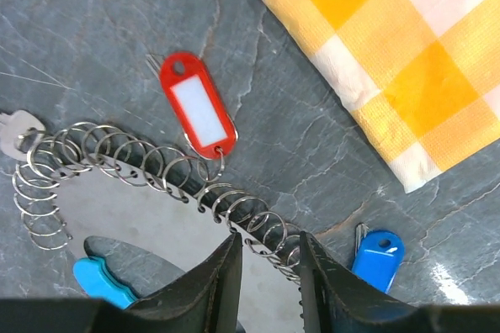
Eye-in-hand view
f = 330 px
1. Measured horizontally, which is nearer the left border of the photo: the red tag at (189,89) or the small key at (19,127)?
the small key
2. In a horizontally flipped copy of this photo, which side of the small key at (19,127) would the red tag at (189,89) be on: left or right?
left
